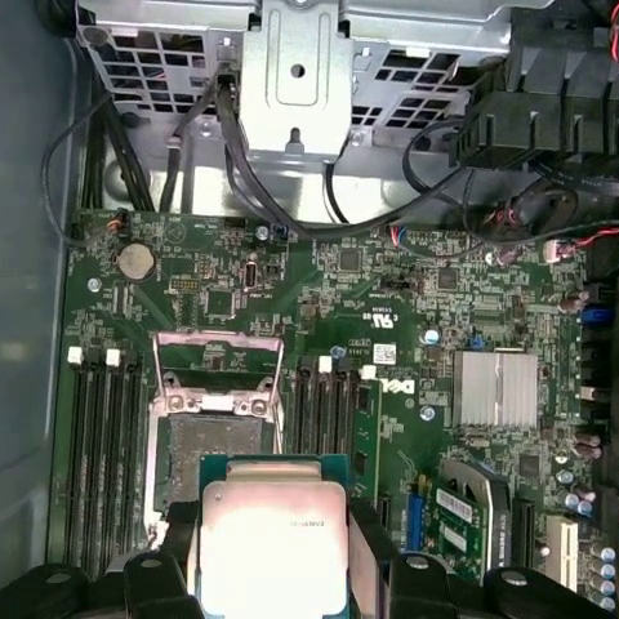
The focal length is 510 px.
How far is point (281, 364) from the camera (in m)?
0.293
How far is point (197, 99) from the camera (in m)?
0.289
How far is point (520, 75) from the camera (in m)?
0.228
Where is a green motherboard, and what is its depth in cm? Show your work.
Position in the image: (353, 328)
Edge pixels: (59, 391), (578, 415)
Span in pixels = sqrt((578 - 59)^2 + (415 - 391)^2) = 520 px
Actual span ≈ 30.0 cm
Distance = focal length * actual span / span in pixels = 510 * 30.0 / 520 = 29.4 cm
